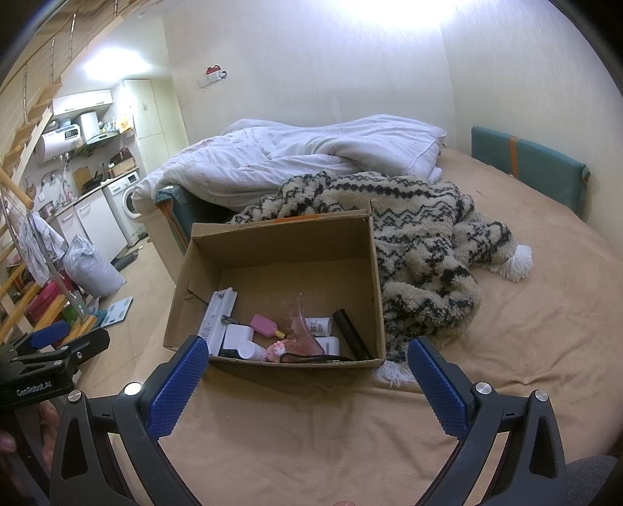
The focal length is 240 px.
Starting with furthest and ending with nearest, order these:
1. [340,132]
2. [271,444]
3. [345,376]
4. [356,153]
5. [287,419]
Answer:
[340,132]
[356,153]
[345,376]
[287,419]
[271,444]

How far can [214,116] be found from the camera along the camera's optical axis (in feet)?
4.66

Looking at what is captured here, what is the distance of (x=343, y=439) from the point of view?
221 millimetres

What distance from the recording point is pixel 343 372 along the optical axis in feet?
0.96

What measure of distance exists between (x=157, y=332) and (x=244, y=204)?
0.42 meters

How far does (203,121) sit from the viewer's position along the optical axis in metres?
1.44

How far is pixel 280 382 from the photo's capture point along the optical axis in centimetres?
29.6

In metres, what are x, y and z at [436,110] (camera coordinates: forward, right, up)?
(1.275, 0.920, 1.156)

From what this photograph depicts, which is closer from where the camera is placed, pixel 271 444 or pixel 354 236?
pixel 271 444

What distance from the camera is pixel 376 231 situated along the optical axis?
1.504ft

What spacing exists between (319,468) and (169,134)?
3971mm

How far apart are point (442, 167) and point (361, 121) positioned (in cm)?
54.0

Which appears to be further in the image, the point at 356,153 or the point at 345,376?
the point at 356,153

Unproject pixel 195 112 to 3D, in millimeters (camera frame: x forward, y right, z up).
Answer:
(1389, -877, 1208)

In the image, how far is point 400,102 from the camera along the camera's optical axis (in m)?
1.30

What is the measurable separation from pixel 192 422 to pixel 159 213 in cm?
84.5

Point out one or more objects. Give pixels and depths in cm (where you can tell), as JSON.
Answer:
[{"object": "open cardboard box", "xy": [280, 241], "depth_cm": 35.8}, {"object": "pink bottle", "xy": [263, 325], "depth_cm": 35.3}, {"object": "patterned fleece blanket", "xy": [421, 249], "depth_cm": 35.1}, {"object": "black tube", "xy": [351, 333], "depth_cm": 31.5}, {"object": "clear pink hand-shaped stand", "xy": [302, 335]}, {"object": "teal headboard cushion", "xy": [530, 167]}]

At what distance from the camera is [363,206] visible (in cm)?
50.1
